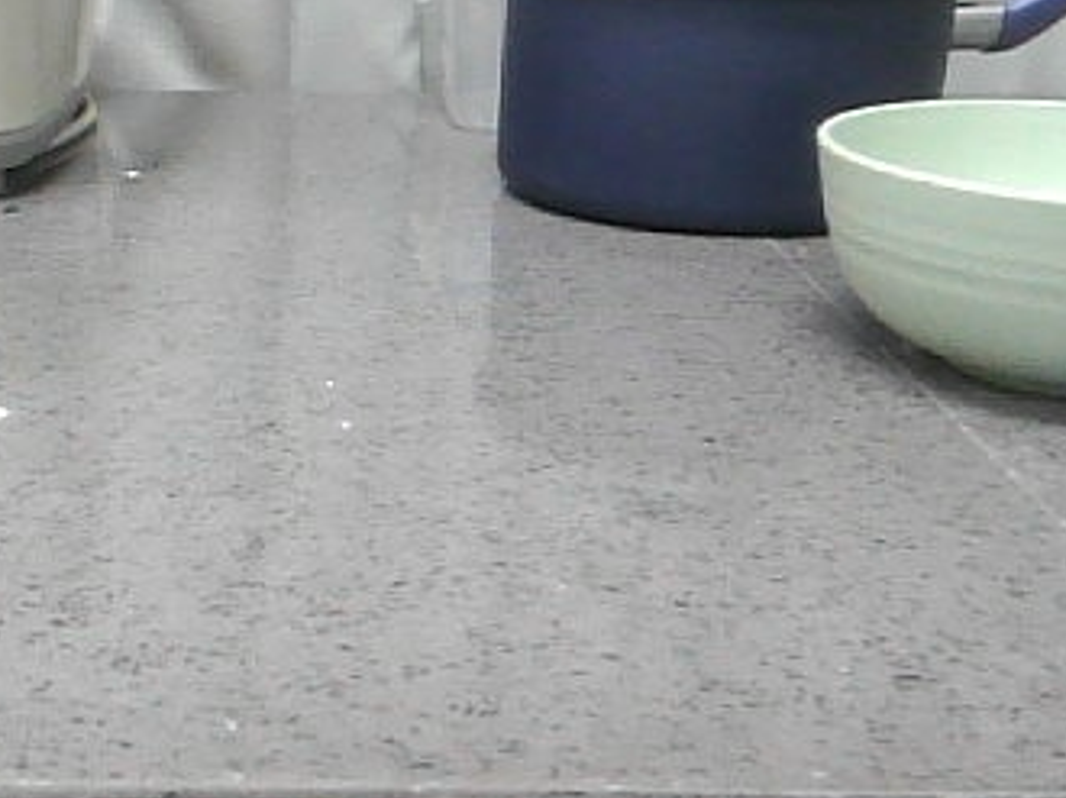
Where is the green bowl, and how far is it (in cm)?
(1051, 247), 35.5 cm
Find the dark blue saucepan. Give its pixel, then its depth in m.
(644, 101), 0.533 m
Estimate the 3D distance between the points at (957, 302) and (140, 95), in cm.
60.2
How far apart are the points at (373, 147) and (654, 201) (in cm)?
31.8
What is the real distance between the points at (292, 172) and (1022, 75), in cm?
38.5
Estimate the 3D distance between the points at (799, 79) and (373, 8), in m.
0.34
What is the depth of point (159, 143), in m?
0.91
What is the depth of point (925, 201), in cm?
37.1
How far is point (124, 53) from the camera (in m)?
0.88
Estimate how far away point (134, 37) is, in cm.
88.4
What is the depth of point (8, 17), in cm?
57.3
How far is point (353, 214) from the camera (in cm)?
85.1
